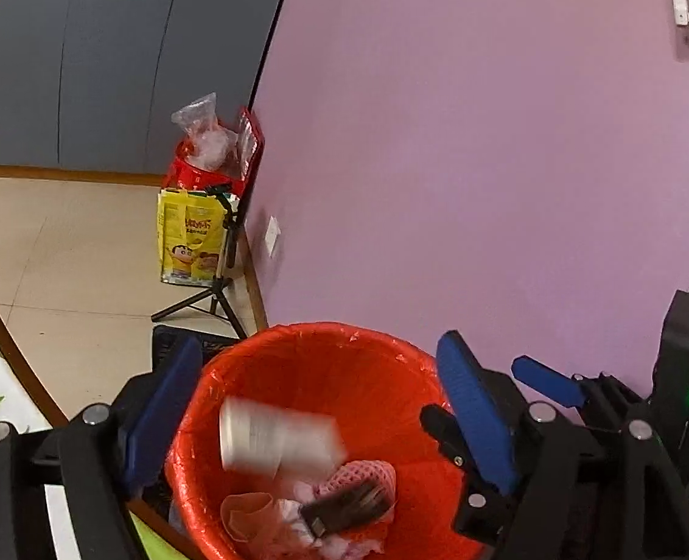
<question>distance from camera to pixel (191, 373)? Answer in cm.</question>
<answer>10.1 centimeters</answer>
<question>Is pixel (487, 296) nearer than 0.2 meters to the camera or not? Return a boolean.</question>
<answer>False</answer>
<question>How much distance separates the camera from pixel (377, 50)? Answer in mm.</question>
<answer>569 millimeters</answer>
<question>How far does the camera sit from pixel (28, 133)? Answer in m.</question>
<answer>1.032 meters</answer>
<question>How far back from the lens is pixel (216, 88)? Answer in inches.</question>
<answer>50.0 inches</answer>
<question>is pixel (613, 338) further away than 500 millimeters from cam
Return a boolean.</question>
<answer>False</answer>
